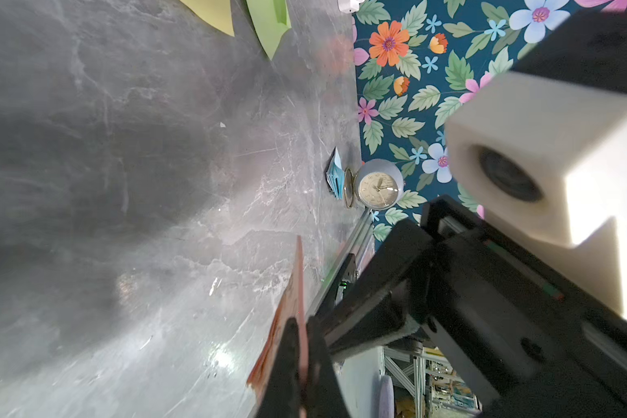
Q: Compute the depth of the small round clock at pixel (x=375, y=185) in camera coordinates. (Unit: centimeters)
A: 49.5 centimeters.
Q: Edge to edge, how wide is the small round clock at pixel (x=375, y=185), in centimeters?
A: 9.0 centimeters.
